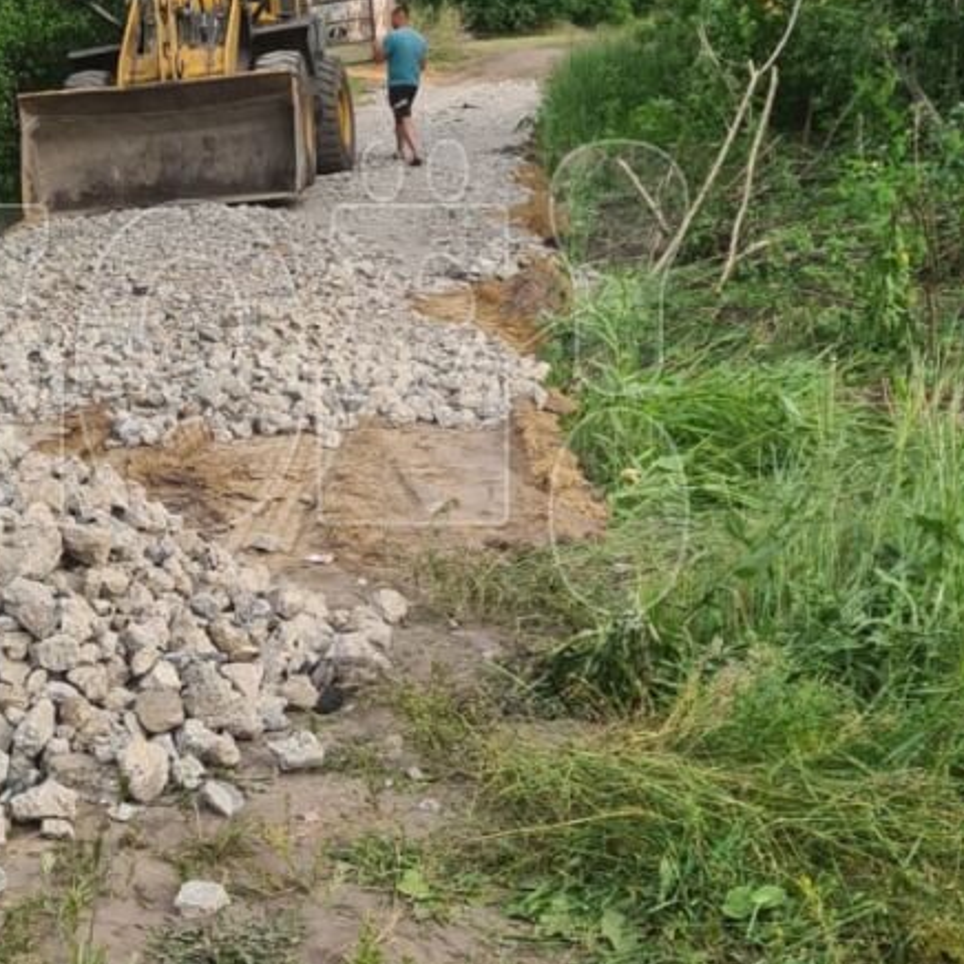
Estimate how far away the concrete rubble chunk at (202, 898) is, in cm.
423.0
